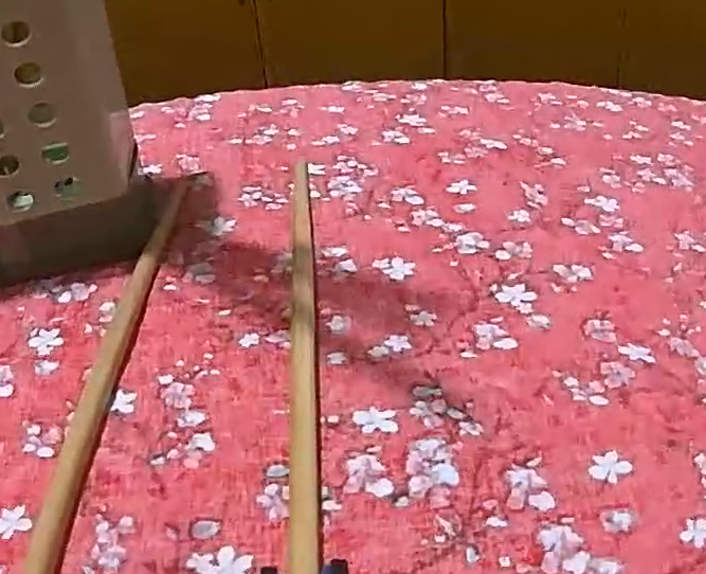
| closer to camera (pixel <568, 354> vs pixel <360, 195>) | Pixel <568, 354> |
| pixel <216, 348> range from camera | 0.180 meters |
| pixel <471, 7> observed depth | 1.268 meters |
| pixel <237, 235> depth value | 0.225 meters |
| estimated 3D distance, pixel <237, 235> to pixel <360, 195> | 0.049 meters |
| larger camera distance pixel <193, 77> or pixel <657, 143> | Pixel <193, 77> |
| straight-line distance pixel <216, 348> to pixel <568, 354> | 0.098 meters |
